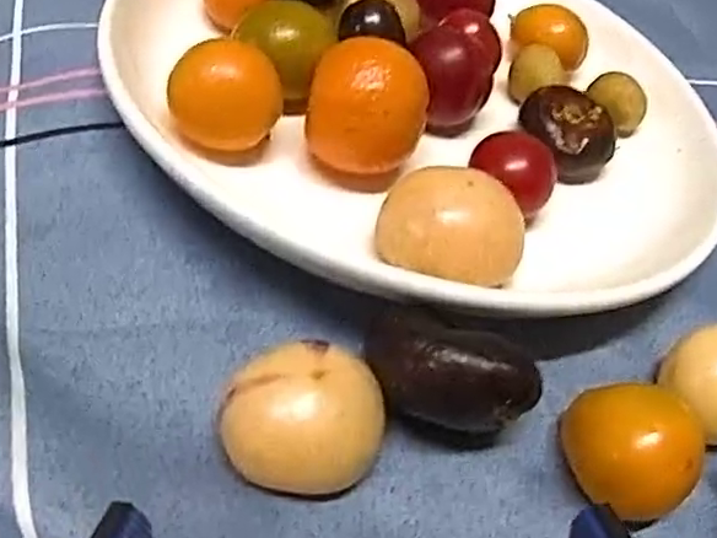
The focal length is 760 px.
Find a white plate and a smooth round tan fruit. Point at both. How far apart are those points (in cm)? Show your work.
White plate: at (619, 238), depth ≈ 27.4 cm
Smooth round tan fruit: at (298, 420), depth ≈ 17.5 cm
Offset across the image ≈ 12.5 cm
Depth offset = 27.4 - 17.5 = 9.9 cm
Total distance = √(offset across the image² + depth offset²) = √(12.5² + 9.9²) = 15.9 cm
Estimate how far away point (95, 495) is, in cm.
17.0
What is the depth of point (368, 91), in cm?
23.2
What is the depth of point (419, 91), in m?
0.240
